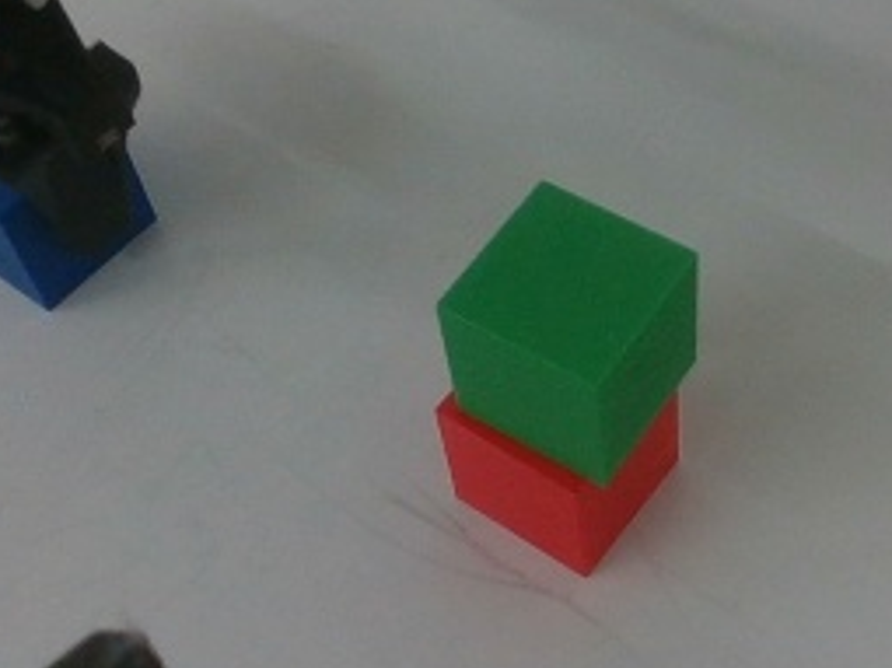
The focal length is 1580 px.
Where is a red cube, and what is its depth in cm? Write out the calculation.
Pixel: (554, 477)
Edges: (451, 483), (658, 486)
Size in the image = sqrt((658 - 451)^2 + (486 - 483)^2) = 207 px
Physical size: about 6.3 cm
Depth = focal length * physical size / size in the image = 1580 * 6.3 / 207 = 48.1 cm
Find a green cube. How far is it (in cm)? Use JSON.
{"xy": [568, 316], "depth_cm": 40.5}
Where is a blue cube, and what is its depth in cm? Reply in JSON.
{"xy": [8, 218], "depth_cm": 51.1}
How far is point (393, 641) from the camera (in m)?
0.47
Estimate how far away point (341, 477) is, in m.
0.50
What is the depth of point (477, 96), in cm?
58.1
